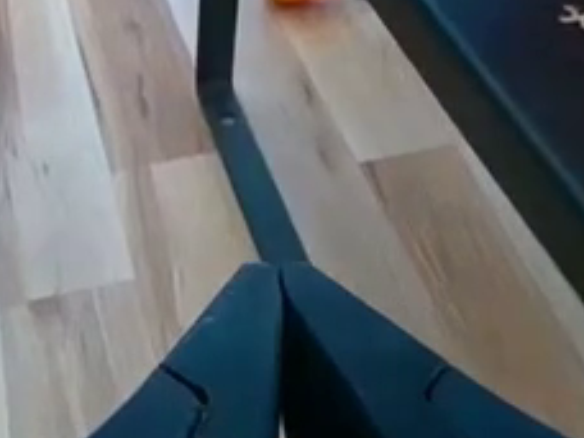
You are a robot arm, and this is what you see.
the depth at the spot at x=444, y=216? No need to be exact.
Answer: Approximately 29 cm
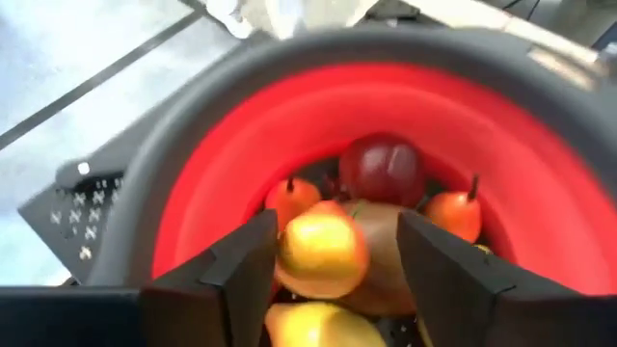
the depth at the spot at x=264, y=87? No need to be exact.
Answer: Approximately 15 cm
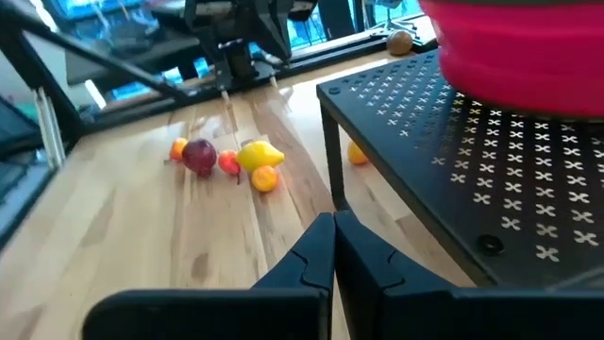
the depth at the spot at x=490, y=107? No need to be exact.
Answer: Approximately 19 cm
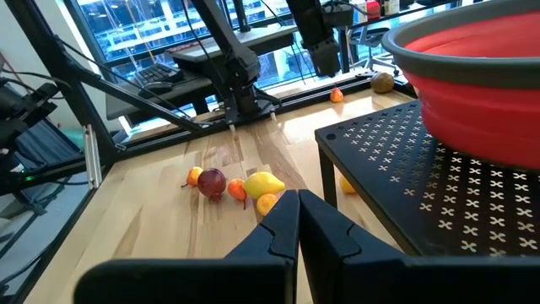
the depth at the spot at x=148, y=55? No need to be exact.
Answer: Approximately 333 cm
